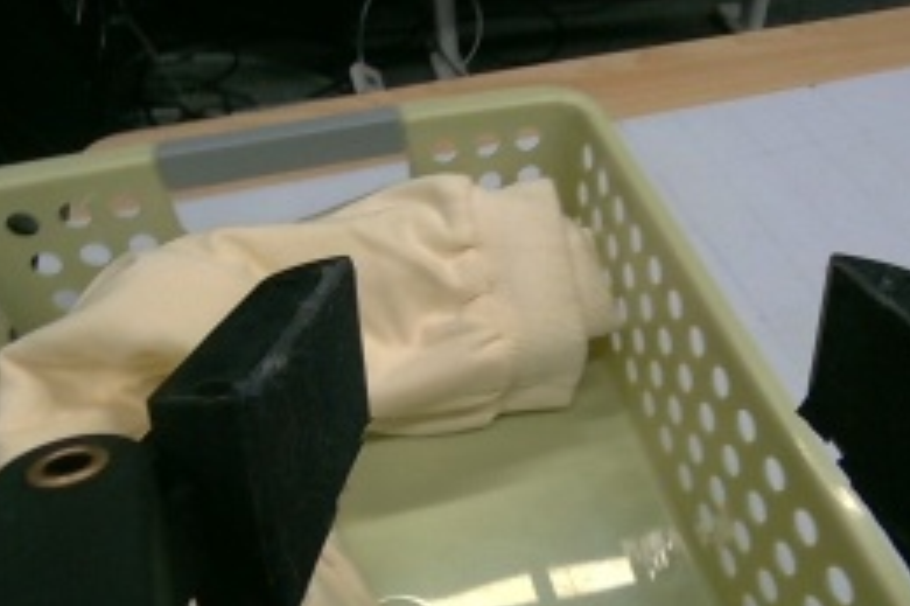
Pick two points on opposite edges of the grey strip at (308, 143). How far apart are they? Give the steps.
Physical size: about 7.6 cm
Edges: (163, 167), (401, 129)
Apparent size = sqrt((401 - 163)^2 + (167 - 129)^2) = 241 px
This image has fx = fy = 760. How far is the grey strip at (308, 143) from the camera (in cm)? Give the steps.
Distance = focal length * physical size / apparent size = 760 * 7.6 / 241 = 24.0 cm
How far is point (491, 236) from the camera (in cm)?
25.3
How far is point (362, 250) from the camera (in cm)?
24.0
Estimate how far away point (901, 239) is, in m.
0.35
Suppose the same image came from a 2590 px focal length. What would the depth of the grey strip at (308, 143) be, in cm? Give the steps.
Distance = focal length * physical size / apparent size = 2590 * 7.6 / 241 = 81.7 cm
